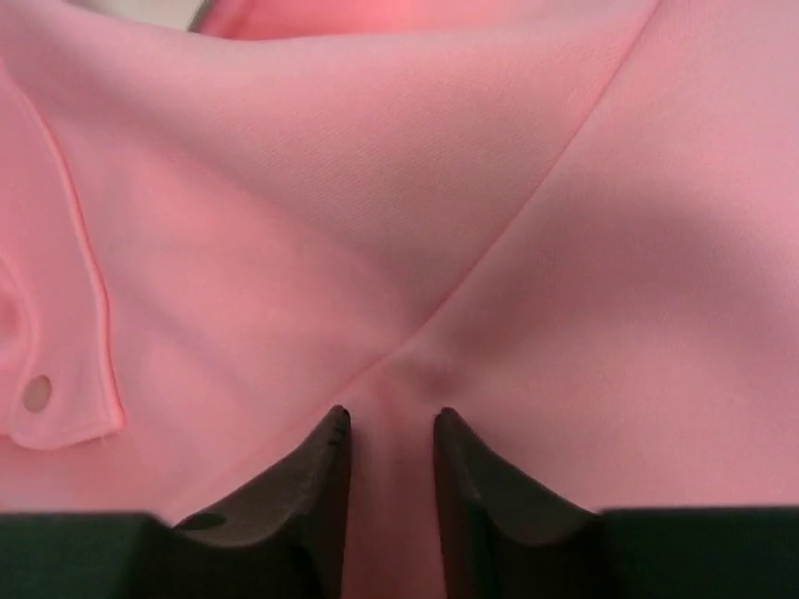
Q: In the image, to move the snap flap pocket seen at (20, 199) to the snap button seen at (37, 394), is the direction down or up?
A: Down.
Q: If the snap flap pocket seen at (20, 199) moves right, does it get farther from the gripper? (Y/N)
A: N.
Q: If we want the gripper closer to the snap button seen at (37, 394), do we nudge it right or left?
A: Left.
Q: Assess: does a 2 cm forward motion of the gripper leave the fingertips short of the snap button seen at (37, 394)? (Y/N)
A: Y.
